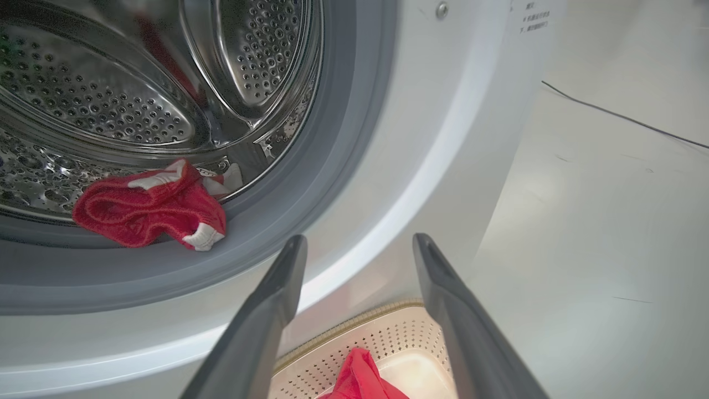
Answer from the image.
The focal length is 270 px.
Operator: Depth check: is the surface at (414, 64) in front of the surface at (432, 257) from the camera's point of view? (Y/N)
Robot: N
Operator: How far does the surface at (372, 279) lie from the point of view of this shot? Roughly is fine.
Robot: Depth: 11 in.
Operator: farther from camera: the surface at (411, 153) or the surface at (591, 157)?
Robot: The surface at (591, 157) is further.
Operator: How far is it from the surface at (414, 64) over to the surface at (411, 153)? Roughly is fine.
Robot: roughly 3 in
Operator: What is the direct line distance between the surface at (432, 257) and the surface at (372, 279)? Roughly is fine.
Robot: Looks like 8 in.
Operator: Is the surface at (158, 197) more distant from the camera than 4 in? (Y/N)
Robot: Y
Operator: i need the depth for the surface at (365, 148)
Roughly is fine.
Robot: Approximately 7 in.
